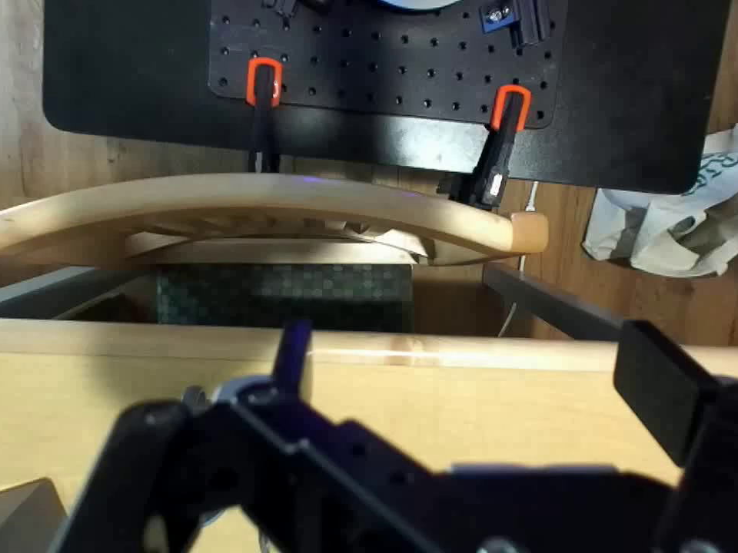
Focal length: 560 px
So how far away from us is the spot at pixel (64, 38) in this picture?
49.3 centimeters.
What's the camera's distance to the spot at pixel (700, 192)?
116.1 centimeters.
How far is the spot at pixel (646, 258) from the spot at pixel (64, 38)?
114.3 centimeters.
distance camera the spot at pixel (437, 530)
7.2 centimeters.
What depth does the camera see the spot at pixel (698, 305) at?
142.0 centimeters.
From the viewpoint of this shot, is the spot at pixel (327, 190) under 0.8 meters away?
Yes.
